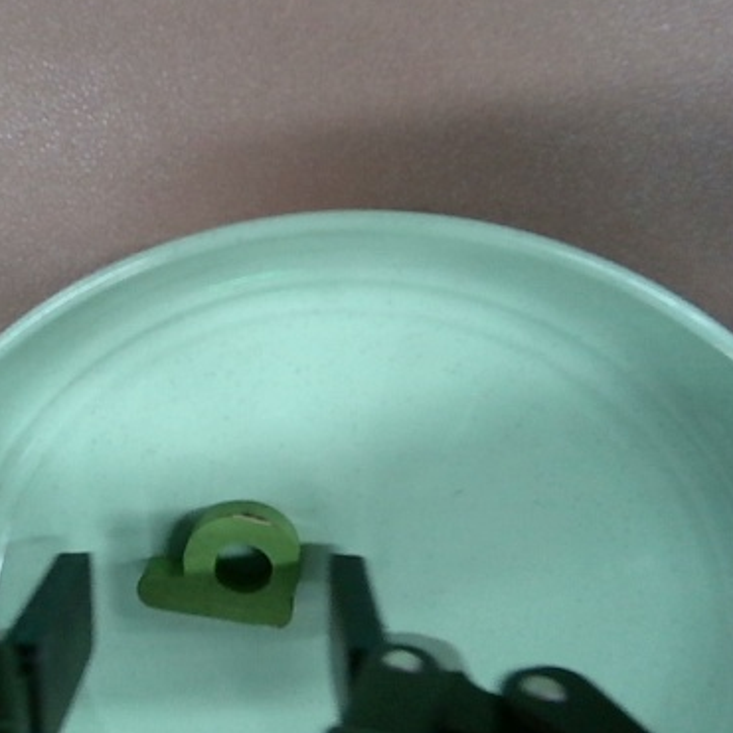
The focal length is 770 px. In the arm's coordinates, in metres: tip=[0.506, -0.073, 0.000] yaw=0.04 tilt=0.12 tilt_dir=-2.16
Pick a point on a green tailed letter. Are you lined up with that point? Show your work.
Green tailed letter: pixel (226, 564)
Going straight down, the gripper lands at: (208, 614)
Gap right in the picture ≈ 0.005 m
Gap up in the picture ≈ 0.015 m
Picture right, in the arm's axes = (cos(yaw), sin(yaw)) = (cos(0.04), sin(0.04)) = (0.999, 0.040)
Picture up, in the arm's axes = (-sin(yaw), cos(yaw)) = (-0.040, 0.999)
Move = gap right · picture right + gap up · picture up = 0.005 · (0.999, 0.040) + 0.015 · (-0.040, 0.999) = (0.004, 0.015) m
Goal = tip + move = (0.506, -0.073) + (0.004, 0.015) = (0.510, -0.058) m
Length of the move = √(0.004² + 0.015²) = 0.016 m
Lined up (within 0.02 m)? 0.016 < 0.02, so yes
